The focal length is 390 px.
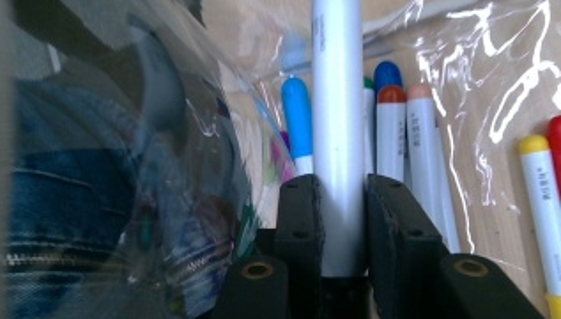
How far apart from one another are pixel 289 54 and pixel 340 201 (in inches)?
6.65

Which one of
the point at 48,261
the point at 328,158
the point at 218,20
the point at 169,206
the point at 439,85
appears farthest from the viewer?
the point at 169,206

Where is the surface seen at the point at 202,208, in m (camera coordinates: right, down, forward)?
(-0.057, 0.037, 0.290)

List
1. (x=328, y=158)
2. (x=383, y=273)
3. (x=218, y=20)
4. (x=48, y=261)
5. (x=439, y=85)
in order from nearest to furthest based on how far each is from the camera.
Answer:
1. (x=383, y=273)
2. (x=328, y=158)
3. (x=48, y=261)
4. (x=439, y=85)
5. (x=218, y=20)

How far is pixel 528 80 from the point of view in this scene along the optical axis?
0.220 m

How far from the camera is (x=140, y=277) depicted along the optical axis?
0.850 ft

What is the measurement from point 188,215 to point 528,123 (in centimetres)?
23.4

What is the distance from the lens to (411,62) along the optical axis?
235 mm

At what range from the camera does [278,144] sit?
0.249 meters

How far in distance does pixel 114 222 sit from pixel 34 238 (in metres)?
0.060

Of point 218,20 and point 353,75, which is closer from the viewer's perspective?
point 353,75

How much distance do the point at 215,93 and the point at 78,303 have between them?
0.150 meters

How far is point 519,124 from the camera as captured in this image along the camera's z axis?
0.721ft

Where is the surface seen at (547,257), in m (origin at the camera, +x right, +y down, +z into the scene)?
(0.149, 0.055, 0.201)

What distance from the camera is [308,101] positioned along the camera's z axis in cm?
22.9

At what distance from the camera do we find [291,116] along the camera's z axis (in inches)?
8.91

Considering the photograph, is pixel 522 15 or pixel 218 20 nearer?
pixel 522 15

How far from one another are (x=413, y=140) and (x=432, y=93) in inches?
1.45

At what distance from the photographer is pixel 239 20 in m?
0.260

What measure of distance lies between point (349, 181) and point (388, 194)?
1.3cm

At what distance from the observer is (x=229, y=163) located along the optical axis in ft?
0.882

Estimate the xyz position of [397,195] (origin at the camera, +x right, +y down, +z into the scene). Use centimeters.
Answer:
(2.8, 0.9, 9.0)

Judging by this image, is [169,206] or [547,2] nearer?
[547,2]
